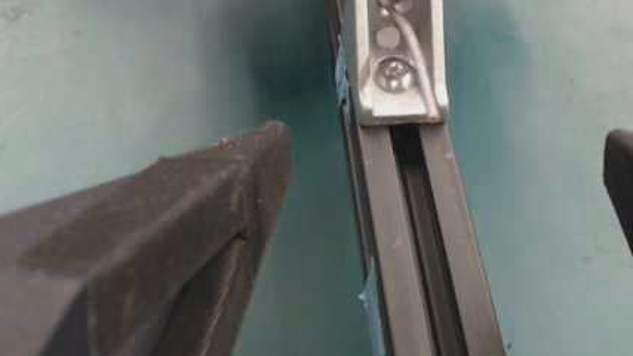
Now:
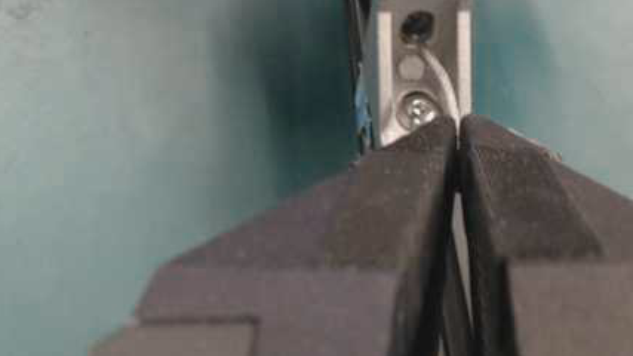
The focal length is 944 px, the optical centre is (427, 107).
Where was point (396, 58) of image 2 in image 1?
[373, 24]
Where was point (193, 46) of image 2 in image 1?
[179, 44]
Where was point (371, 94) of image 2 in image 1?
[349, 58]
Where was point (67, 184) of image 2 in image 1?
[57, 167]
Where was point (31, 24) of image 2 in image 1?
[23, 25]
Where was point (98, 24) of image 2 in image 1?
[87, 25]
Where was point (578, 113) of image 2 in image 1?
[554, 100]
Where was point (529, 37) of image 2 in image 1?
[505, 34]
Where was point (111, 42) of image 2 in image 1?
[100, 40]
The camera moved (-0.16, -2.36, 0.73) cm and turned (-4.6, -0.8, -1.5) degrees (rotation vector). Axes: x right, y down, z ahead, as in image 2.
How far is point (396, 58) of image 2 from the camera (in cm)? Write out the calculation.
Same point in image 1: (373, 24)
Lens distortion: small
Corrected for the turn = (373, 24) rotated by (4.6, 0.8, 1.5) degrees = (389, -54)
Disparity in y = -54 - 58 = -112 px
Pixels from centre = -54 - 107 = -161 px
Depth = (focal length * move down - pixels from centre * move ahead) / disparity = (944 * (-2.36) - (-161) * 0.73) / (-112) = (-2227.84 - (-117.53)) / (-112) = -2110.31 / (-112) = 18.8 cm
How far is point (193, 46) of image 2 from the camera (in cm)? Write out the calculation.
Same point in image 1: (179, 44)
Lens distortion: small
Corrected for the turn = (179, 44) rotated by (4.6, 0.8, 1.5) degrees = (194, -39)
Disparity in y = -39 - 46 = -85 px
Pixels from centre = -39 - 107 = -146 px
Depth = (focal length * move down - pixels from centre * move ahead) / disparity = (944 * (-2.36) - (-146) * 0.73) / (-85) = (-2227.84 - (-106.58)) / (-85) = -2121.26 / (-85) = 25.0 cm
